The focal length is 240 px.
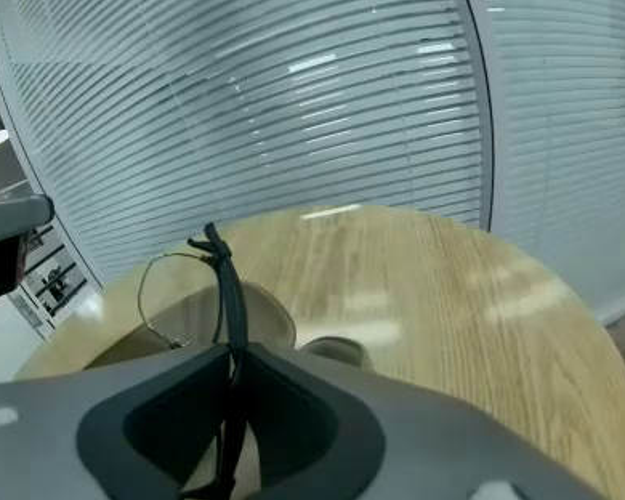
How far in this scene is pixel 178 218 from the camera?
0.52m

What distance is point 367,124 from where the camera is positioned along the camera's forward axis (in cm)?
41.2

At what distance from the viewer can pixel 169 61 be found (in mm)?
326

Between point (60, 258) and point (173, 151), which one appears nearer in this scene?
point (173, 151)

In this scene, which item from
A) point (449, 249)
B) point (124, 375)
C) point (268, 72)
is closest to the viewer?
point (124, 375)

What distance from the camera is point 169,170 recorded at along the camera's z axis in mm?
448

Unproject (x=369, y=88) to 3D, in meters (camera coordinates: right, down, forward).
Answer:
(0.111, -0.268, 0.375)

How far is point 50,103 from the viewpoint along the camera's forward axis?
0.32 metres

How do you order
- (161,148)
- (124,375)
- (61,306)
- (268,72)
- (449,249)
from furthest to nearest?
(61,306), (161,148), (268,72), (449,249), (124,375)

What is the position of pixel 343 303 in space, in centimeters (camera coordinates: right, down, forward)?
(3.3, 5.4, 25.3)

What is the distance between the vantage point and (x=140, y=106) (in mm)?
365

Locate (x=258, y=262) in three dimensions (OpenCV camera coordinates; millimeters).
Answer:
(-75, 18, 340)

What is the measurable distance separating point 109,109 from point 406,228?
2.058 feet

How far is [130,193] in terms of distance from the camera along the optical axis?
0.48 meters

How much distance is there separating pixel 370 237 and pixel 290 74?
304 mm

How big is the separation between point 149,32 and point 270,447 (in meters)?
0.61

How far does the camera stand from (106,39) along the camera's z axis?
27.2cm

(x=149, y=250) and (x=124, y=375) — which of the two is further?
(x=149, y=250)

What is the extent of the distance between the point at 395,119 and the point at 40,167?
95.8cm

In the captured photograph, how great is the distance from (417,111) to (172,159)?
1.605 feet

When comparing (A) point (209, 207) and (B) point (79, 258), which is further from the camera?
(B) point (79, 258)

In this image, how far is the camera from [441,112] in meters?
0.39

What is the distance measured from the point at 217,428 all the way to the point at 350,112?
461 mm
